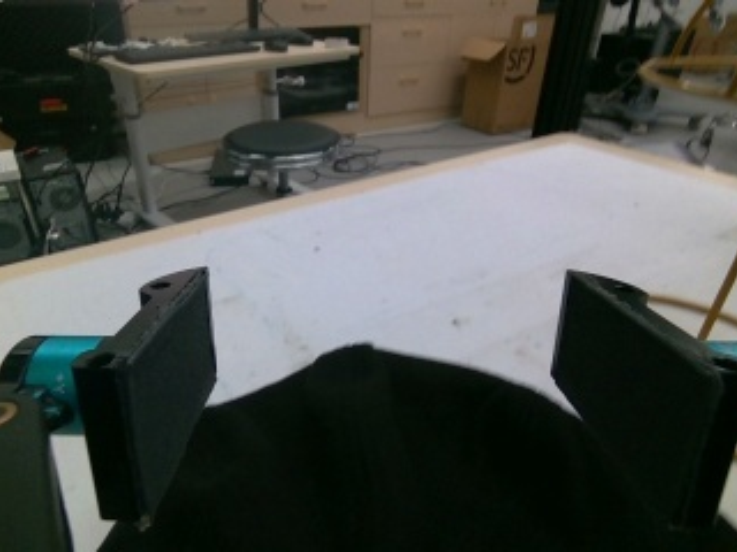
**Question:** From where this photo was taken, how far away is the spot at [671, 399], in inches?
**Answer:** I'd say 2.9 in.

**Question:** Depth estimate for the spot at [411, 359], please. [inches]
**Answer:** The camera is 9.0 in from the spot at [411, 359].

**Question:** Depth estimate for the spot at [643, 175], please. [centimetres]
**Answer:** The spot at [643, 175] sits about 67.2 cm away.

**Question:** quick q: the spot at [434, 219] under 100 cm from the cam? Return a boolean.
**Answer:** true

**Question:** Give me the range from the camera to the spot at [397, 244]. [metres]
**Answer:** The depth is 0.480 m.

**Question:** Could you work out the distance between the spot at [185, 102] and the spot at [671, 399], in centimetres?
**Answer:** ~202.0 cm

